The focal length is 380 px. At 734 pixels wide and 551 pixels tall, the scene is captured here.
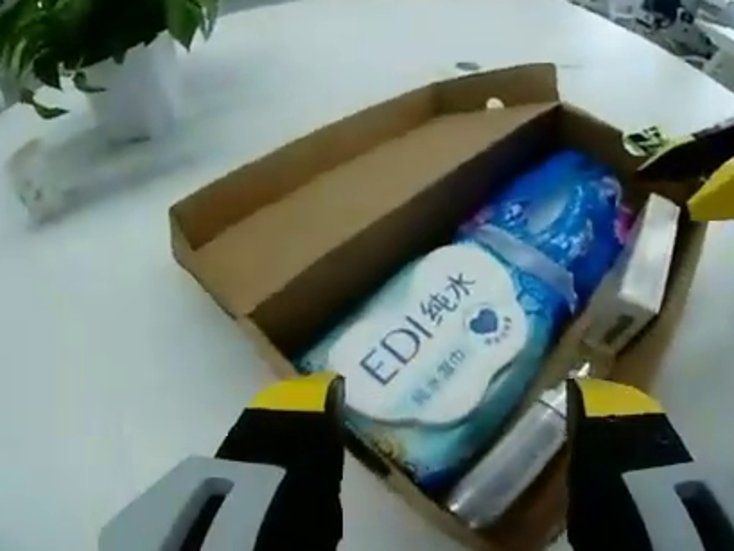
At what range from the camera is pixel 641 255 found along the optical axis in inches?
7.73

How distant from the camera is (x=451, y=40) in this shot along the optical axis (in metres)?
0.57

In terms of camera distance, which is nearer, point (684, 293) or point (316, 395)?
point (316, 395)

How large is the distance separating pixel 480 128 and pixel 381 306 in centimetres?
17.2

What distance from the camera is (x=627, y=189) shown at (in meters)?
0.26

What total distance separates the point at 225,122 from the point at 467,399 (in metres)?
0.42

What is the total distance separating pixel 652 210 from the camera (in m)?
0.22

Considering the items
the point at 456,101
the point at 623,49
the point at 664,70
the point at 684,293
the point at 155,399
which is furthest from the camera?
the point at 623,49

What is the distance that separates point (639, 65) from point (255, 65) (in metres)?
0.75

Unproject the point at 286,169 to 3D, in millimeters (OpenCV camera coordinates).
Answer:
(-72, -88, 314)

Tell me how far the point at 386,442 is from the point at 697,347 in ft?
0.82

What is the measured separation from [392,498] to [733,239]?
0.41 meters

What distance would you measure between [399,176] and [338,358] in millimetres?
123

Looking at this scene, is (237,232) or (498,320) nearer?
(498,320)

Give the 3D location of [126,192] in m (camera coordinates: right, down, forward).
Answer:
(-0.277, -0.078, 0.361)

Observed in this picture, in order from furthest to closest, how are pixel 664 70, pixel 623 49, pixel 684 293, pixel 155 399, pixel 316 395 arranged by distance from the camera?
pixel 623 49
pixel 664 70
pixel 155 399
pixel 684 293
pixel 316 395

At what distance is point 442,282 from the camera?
0.20 m

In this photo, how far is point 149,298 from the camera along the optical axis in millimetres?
280

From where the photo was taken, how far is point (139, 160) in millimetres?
396

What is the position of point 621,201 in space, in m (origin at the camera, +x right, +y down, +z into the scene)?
(0.211, -0.057, 0.262)

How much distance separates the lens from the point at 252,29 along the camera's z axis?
66.8cm

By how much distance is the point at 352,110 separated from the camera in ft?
1.39

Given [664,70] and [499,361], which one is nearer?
[499,361]
